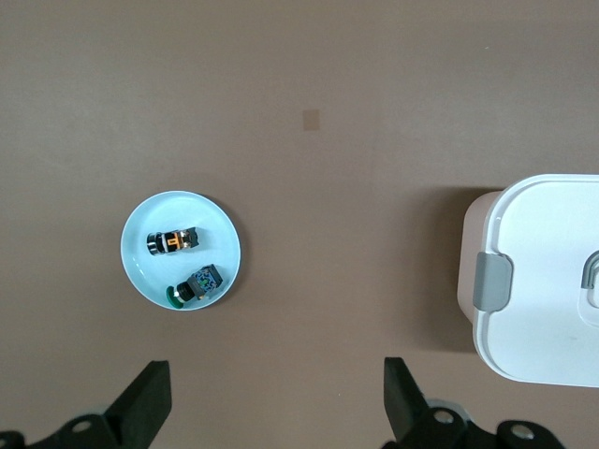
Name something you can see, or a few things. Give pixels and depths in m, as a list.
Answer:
- switch (195, 284): 0.543 m

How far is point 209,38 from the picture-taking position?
527 millimetres

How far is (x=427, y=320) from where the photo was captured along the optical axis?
0.56 metres

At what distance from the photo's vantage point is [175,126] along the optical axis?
1.795 ft

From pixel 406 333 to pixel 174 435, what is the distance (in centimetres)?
43.0

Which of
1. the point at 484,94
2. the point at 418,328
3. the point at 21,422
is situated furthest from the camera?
the point at 21,422

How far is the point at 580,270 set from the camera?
1.279ft

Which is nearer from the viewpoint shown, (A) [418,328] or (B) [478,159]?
(B) [478,159]

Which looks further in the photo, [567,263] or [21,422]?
[21,422]

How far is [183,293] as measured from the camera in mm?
546

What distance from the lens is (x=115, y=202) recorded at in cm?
56.8

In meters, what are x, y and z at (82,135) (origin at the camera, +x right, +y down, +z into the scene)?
(-0.340, -0.145, 0.557)

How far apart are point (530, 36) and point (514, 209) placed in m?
0.29

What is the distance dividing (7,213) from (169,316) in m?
0.31

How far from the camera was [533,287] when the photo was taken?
0.39m

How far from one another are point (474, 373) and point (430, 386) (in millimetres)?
70

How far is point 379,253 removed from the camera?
1.818 ft

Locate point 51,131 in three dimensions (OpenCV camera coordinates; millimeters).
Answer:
(-390, -151, 559)
